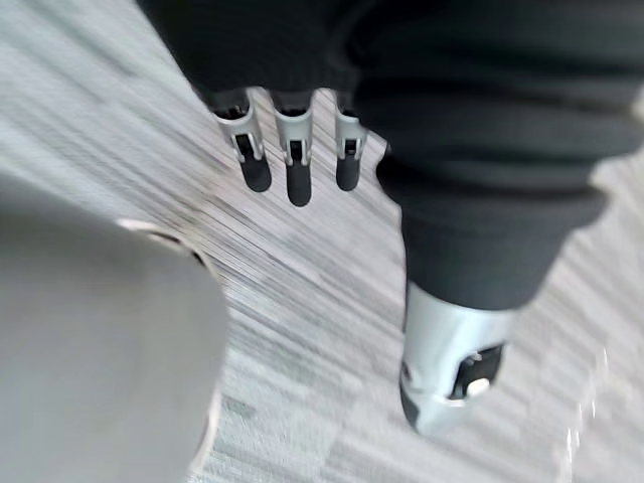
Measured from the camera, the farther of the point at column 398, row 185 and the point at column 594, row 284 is the point at column 594, row 284.
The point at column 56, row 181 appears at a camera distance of 44 centimeters.
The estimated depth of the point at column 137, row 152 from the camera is 48 centimeters.
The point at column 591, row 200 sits 6 centimeters from the camera.
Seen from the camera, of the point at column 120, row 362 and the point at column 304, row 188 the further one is the point at column 304, row 188.
